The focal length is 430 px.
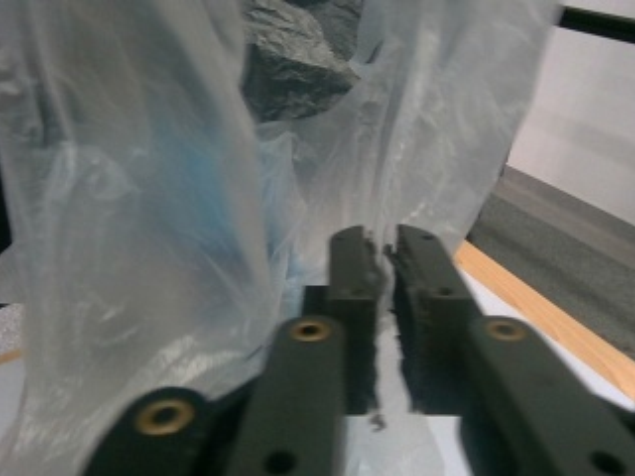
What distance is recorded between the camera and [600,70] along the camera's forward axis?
4.518 ft

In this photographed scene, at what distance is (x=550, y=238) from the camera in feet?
5.042

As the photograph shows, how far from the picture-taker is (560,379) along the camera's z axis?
55 mm

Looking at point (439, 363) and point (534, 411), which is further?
point (439, 363)

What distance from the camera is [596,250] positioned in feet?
4.855

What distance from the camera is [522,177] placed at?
5.851ft

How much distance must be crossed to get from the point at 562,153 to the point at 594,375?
1470 millimetres

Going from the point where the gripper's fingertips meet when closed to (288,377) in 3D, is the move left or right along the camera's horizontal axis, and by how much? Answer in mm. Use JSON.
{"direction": "left", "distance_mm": 20}

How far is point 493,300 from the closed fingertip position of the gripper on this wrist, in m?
0.397

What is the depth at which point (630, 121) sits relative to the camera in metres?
1.361

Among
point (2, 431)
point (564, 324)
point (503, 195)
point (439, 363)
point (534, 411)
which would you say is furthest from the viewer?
point (503, 195)

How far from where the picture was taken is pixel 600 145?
4.826ft

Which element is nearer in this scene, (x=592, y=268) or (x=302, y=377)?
(x=302, y=377)

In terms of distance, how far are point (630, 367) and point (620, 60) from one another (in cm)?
133.1

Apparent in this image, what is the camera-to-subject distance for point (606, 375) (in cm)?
38.9

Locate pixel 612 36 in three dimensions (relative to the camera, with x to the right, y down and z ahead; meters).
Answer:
(0.635, -0.435, 0.884)

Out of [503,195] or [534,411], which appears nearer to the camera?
[534,411]

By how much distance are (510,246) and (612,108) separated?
573 millimetres

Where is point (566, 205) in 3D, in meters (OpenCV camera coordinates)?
(0.992, -0.130, 1.653)

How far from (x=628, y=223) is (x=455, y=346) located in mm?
1801

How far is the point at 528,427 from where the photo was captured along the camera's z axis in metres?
0.048

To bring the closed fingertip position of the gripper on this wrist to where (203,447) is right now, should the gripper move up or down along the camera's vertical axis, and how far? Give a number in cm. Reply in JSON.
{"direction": "down", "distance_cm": 1.9}

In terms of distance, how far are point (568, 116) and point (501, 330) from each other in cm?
177.2

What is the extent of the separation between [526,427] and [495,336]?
0.018 metres

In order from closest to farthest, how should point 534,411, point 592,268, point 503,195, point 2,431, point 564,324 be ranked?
point 534,411 → point 2,431 → point 564,324 → point 592,268 → point 503,195

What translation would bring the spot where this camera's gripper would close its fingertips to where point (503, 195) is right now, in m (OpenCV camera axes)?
(0.760, -0.185, 1.644)

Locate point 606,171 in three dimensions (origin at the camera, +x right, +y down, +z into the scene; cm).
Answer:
(104.5, -24.1, 149.1)
